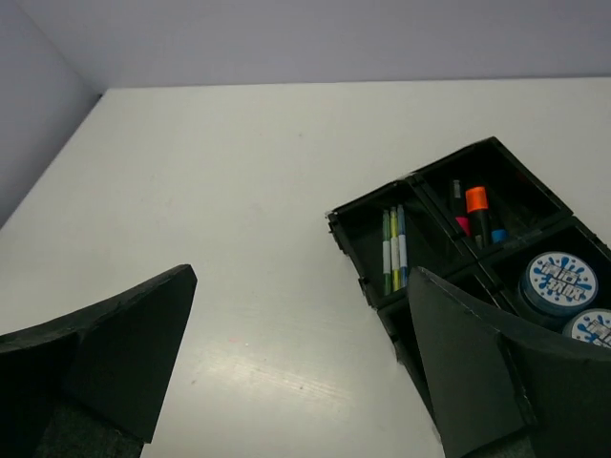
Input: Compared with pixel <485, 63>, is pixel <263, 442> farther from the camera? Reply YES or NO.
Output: NO
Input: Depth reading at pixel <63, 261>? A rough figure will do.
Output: ~66 centimeters
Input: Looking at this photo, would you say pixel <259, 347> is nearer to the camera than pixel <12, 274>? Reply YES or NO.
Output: YES
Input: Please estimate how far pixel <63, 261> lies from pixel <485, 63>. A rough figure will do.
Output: ~81 centimeters
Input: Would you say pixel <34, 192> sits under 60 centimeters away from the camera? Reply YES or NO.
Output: NO
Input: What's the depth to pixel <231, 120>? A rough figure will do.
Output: ~75 centimeters
